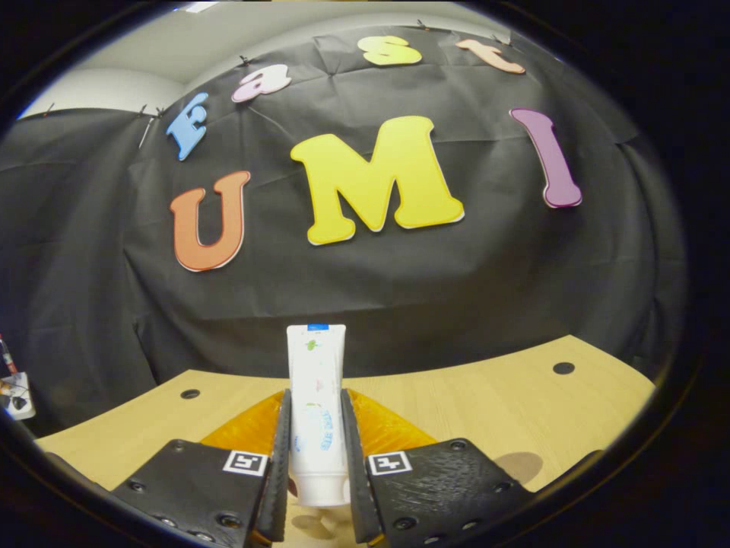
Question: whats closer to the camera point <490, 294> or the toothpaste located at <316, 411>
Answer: Looks like the toothpaste located at <316, 411>.

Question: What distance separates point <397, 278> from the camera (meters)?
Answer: Somewhere near 0.533 meters.

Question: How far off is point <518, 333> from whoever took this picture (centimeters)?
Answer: It's roughly 49.6 centimeters from the lens.

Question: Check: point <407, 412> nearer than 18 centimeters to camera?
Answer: no

